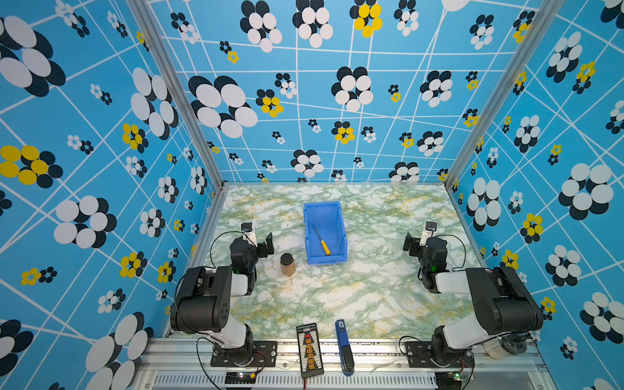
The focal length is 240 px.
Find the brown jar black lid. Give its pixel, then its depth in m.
(288, 263), 0.847 m
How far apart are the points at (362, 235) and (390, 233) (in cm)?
12.4
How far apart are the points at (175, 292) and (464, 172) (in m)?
1.22
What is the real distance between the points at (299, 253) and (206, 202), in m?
0.54
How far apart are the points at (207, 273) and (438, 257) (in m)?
0.64
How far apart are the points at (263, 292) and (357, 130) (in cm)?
76.1
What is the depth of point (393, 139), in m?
1.07
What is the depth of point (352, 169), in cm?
121.0
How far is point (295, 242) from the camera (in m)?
1.02
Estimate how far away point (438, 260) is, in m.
0.73
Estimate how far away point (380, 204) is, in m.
1.14
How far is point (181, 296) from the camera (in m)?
0.47
